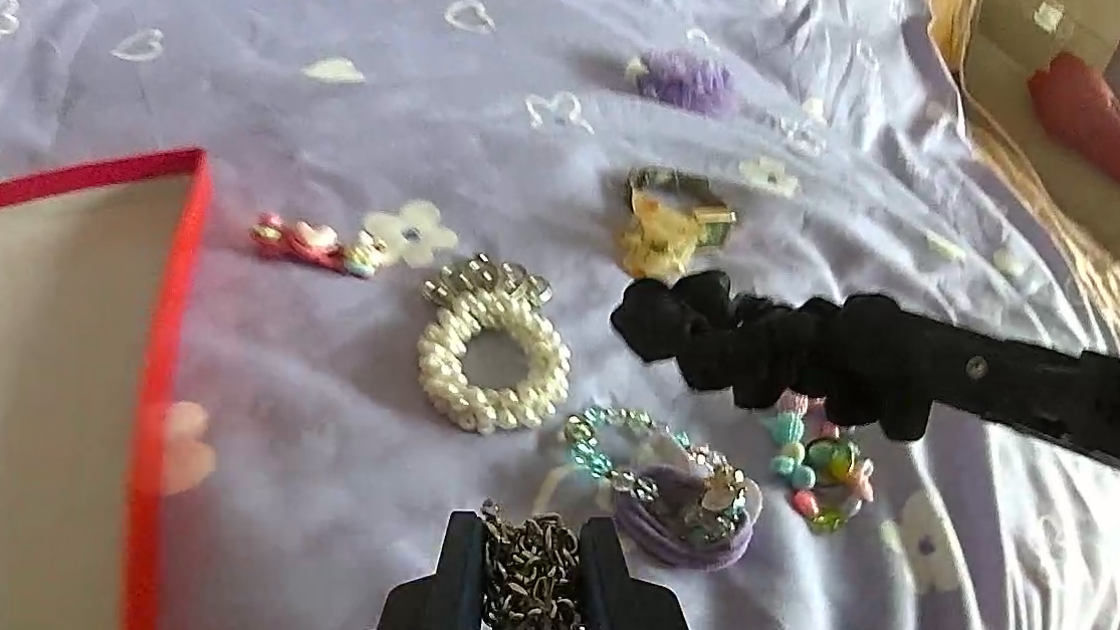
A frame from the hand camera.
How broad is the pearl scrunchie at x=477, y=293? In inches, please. 2.1 inches.
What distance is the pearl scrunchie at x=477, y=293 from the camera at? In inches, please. 9.7 inches.
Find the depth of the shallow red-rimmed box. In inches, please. 8.1 inches.
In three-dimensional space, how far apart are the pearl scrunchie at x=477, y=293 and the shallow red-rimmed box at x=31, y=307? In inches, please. 7.9 inches.
